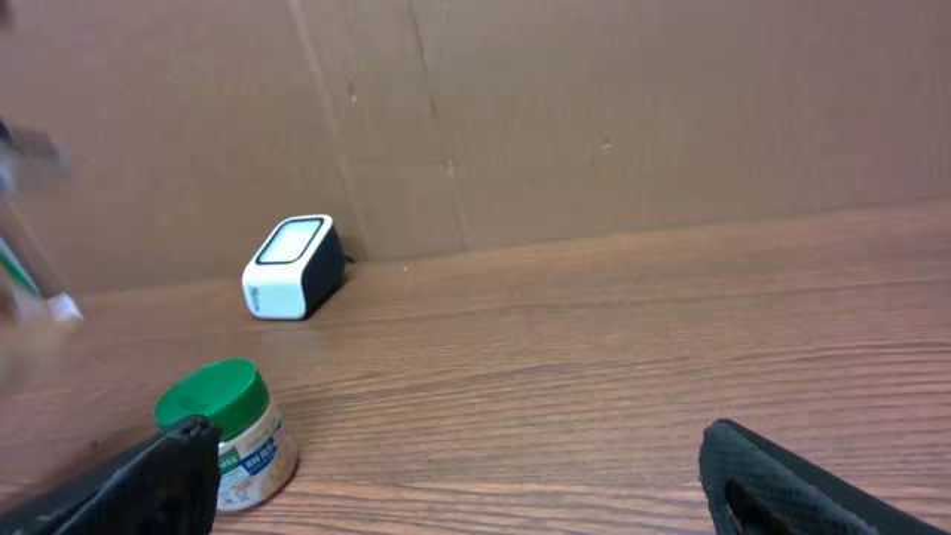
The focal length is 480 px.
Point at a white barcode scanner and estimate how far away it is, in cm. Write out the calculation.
Pixel: (291, 277)
Opposite edges: (245, 267), (343, 267)
Apparent size = 343 - 245 = 98 px
Actual size: about 11.6 cm
Distance from the camera = focal length * actual size / apparent size = 480 * 11.6 / 98 = 56.8 cm
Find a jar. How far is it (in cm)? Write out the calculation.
Pixel: (223, 393)
Opposite edges: (193, 375), (272, 494)
Apparent size = sqrt((272 - 193)^2 + (494 - 375)^2) = 143 px
Actual size: about 9.9 cm
Distance from the camera = focal length * actual size / apparent size = 480 * 9.9 / 143 = 33.2 cm
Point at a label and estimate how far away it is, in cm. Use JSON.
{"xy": [259, 454], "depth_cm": 32.0}
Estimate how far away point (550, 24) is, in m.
0.522
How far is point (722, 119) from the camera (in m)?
0.532
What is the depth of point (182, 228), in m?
0.752
